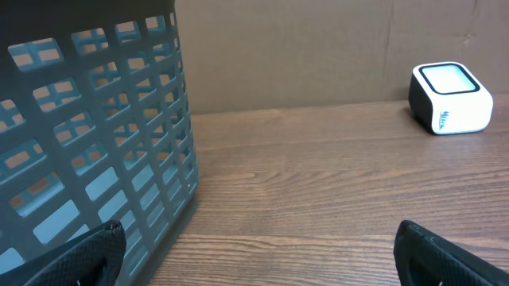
**How much more must the gripper move forward for its fingers to be level with the white barcode scanner?**
323 mm.

**How much more must the gripper move forward for its fingers to be level with the grey plastic basket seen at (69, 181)?**
62 mm.

**Should the hand be moved left or right to match up with the grey plastic basket?**
Left.

**In which lateral direction, left or right, does the white barcode scanner sit relative to the gripper?**
Right.

